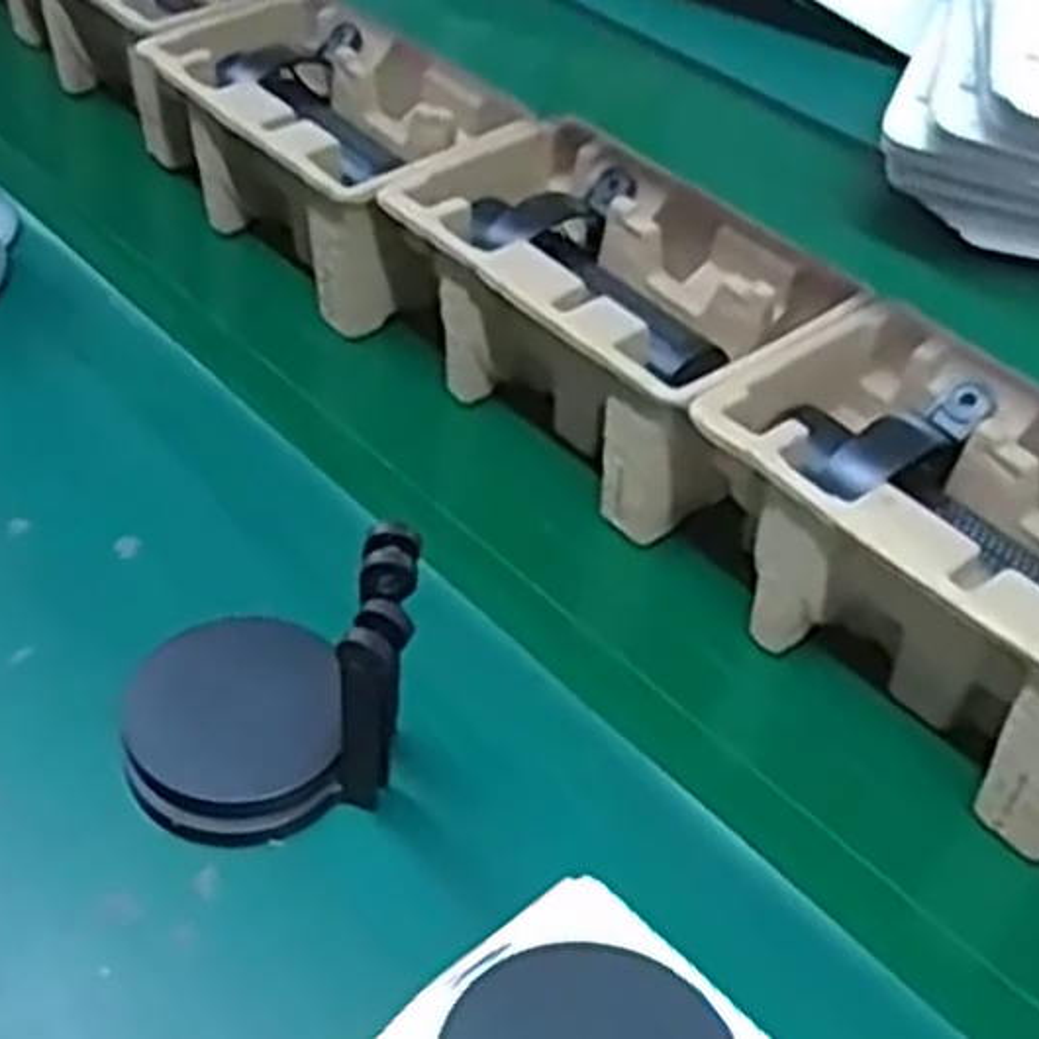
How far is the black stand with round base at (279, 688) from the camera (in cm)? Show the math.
Edges: (127, 784), (412, 630)
Real size ≈ 13.0 cm
Size in pixels = √((412 − 127)² + (784 − 630)²) = 324 px
Focal length ≈ 1380 px
Distance from the camera = focal length × real size ÷ size in pixels = 1380 × 13.0 ÷ 324 = 55.4 cm
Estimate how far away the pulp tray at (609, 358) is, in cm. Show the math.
Edges: (380, 193), (857, 298)
Real size ≈ 26.0 cm
Size in pixels = √((857 − 380)² + (298 − 193)²) = 488 px
Distance from the camera = focal length × real size ÷ size in pixels = 1380 × 26.0 ÷ 488 = 73.5 cm
